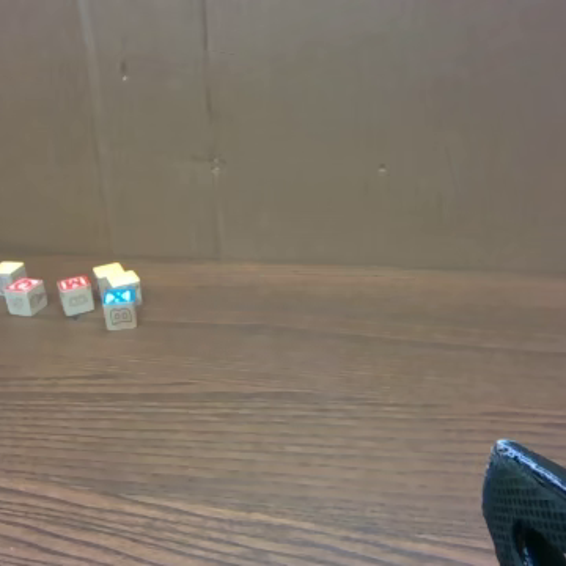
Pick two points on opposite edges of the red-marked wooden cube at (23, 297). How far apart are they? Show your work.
Physical span ≈ 4.1 cm
Endpoints: (5, 297), (46, 297)
Apparent span = 46 - 5 = 41 px
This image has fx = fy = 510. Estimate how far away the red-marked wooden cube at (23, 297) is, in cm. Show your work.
Depth = focal length × physical span / apparent span = 510 × 4.1 / 41 = 51.0 cm
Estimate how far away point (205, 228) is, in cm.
64.9
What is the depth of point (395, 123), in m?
0.551
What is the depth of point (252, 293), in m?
0.574
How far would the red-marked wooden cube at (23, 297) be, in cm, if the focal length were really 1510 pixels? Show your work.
Depth = focal length × physical span / apparent span = 1510 × 4.1 / 41 = 151.0 cm
